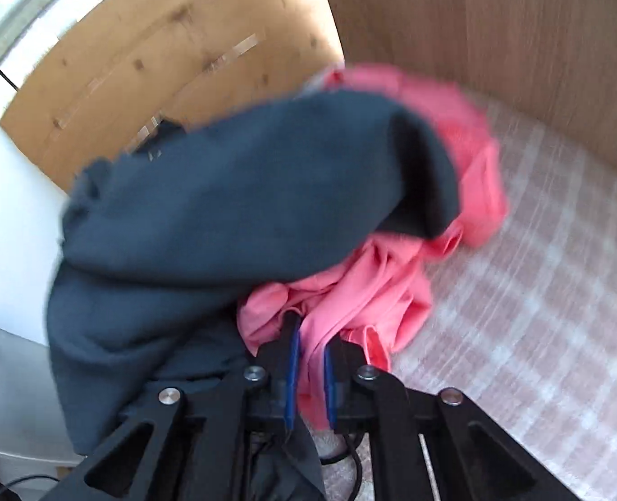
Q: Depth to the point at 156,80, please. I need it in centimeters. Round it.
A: roughly 23 centimeters
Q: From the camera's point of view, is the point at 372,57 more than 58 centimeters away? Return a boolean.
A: false
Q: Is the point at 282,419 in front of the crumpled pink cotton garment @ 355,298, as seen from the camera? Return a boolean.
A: true
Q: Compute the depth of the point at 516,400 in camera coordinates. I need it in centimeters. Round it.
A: roughly 10 centimeters
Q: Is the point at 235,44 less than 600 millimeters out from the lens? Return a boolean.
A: true
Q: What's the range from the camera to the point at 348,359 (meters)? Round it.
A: roughly 0.08 meters
